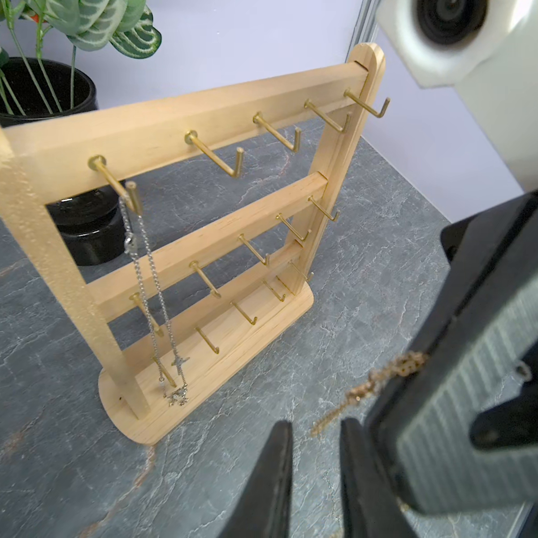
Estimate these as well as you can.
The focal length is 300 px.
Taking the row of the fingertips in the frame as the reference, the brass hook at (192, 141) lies above it.
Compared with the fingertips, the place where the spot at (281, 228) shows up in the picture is higher.
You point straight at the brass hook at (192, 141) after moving 54mm to the left and 73mm up.
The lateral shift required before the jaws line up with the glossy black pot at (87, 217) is 233mm to the left.
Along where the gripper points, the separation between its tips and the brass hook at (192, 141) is 86mm.
